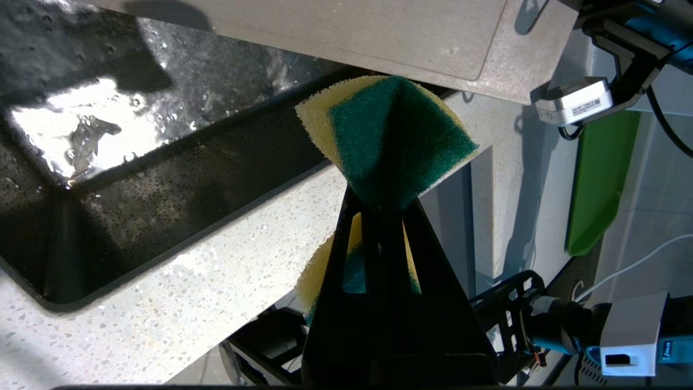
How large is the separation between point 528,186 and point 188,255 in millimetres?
575

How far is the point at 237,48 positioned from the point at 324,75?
0.426ft

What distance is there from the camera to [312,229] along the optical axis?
0.337 m

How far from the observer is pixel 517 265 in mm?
695

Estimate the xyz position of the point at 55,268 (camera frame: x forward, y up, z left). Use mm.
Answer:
(270, -52, 222)

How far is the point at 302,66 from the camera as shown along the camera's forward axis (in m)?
0.522

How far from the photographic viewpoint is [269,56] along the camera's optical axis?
0.491 meters

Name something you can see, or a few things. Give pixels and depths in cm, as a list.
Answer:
- wet sink floor (108, 125): 39.4 cm

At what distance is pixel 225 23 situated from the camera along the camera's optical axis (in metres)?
0.244

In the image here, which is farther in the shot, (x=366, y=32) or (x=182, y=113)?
(x=182, y=113)

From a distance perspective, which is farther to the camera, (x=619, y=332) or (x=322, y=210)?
(x=619, y=332)

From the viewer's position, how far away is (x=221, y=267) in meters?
0.292

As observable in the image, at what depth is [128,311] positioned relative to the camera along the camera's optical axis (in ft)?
0.848

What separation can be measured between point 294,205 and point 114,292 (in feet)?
0.489

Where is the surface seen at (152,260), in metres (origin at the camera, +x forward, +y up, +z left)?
(0.269, -0.046, 0.147)

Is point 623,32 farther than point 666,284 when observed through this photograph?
No

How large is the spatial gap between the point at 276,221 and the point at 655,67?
31.8 centimetres

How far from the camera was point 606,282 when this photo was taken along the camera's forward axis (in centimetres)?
104.9
